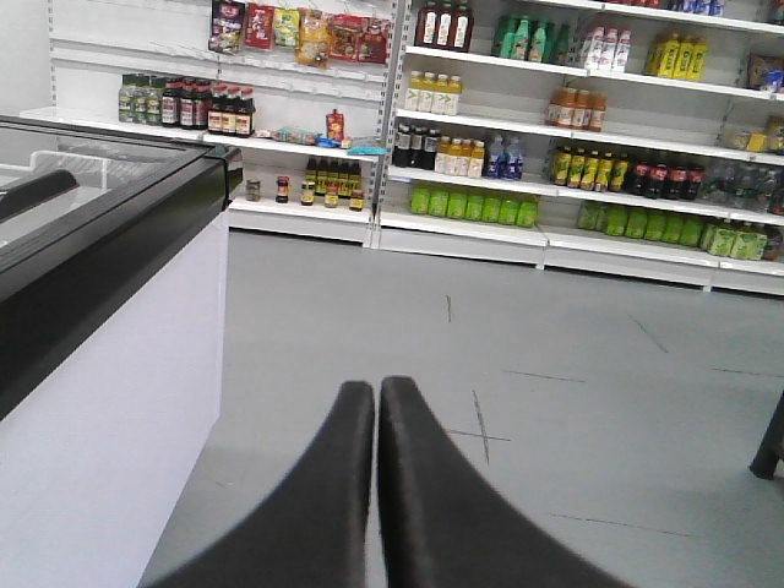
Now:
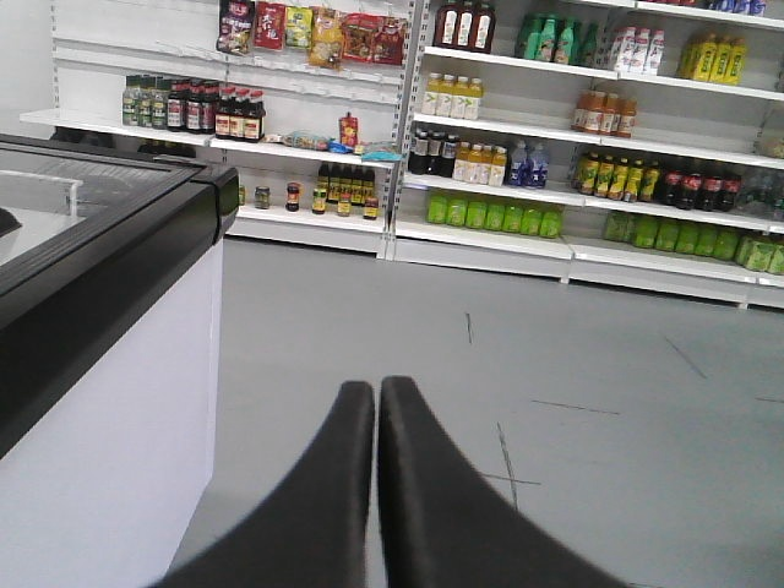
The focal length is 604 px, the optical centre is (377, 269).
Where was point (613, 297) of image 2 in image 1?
[585, 281]
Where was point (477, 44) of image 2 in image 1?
[455, 44]
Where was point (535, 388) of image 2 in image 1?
[509, 361]
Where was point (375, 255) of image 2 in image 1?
[361, 244]
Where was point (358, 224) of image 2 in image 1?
[345, 215]
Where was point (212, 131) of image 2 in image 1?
[204, 127]
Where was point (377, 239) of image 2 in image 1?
[363, 229]
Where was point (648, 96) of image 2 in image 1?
[617, 92]
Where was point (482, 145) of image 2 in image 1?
[461, 139]
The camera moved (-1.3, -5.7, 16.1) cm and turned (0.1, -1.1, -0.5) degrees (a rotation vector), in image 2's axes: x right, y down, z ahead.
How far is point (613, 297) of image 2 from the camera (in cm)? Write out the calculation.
In image 1: (585, 281)
Lens distortion: small
Corrected for the turn = (585, 281) rotated by (-0.1, 1.1, 0.5) degrees = (598, 284)
Disparity in x = 598 - 613 = -15 px
Pixels from centre = 598 - 377 = 221 px
Depth = (focal length × move right - pixels from centre × move ahead) / disparity = (604 × (-1.3) - 221 × 16.1) / (-15) = (-785.2 - 3558.1) / (-15) = -4343.3 / (-15) = 289.6 cm
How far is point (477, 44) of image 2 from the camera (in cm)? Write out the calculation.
In image 1: (455, 44)
Lens distortion: small
Corrected for the turn = (455, 44) rotated by (-0.1, 1.1, 0.5) degrees = (469, 45)
Disparity in x = 469 - 477 = -8 px, too small to triangulate
Depth ≈ 273.7 cm
